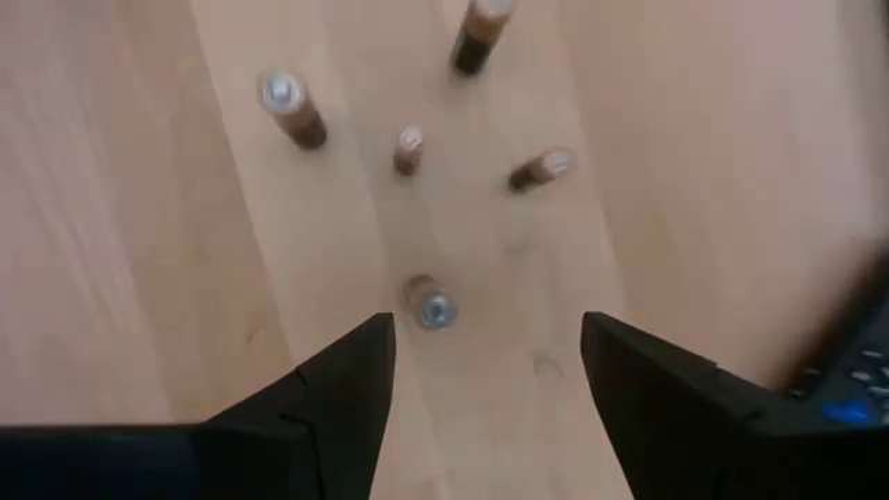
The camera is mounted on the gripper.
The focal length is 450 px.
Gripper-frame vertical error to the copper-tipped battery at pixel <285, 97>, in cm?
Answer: 5.2 centimetres up
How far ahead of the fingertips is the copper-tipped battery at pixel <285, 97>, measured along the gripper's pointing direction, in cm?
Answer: 4.5 centimetres
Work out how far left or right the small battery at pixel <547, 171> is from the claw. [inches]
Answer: 1.0 inches to the right
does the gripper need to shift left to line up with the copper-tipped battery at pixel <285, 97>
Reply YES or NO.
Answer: YES
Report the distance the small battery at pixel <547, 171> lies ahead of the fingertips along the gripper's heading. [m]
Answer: 0.066 metres
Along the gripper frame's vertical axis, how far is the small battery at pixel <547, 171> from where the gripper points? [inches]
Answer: 1.0 inches up
